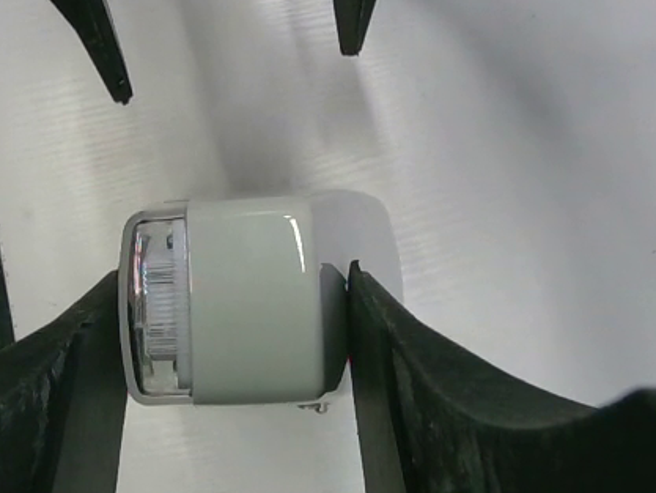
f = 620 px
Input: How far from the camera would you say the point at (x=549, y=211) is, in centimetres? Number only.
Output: 31.9
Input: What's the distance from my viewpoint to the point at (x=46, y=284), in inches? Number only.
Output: 11.9
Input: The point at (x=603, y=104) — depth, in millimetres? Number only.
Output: 324
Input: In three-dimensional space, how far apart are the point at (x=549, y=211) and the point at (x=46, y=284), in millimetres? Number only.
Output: 256
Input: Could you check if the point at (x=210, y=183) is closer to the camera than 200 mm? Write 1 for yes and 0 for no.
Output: 0
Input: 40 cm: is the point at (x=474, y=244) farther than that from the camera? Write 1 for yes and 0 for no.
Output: 0
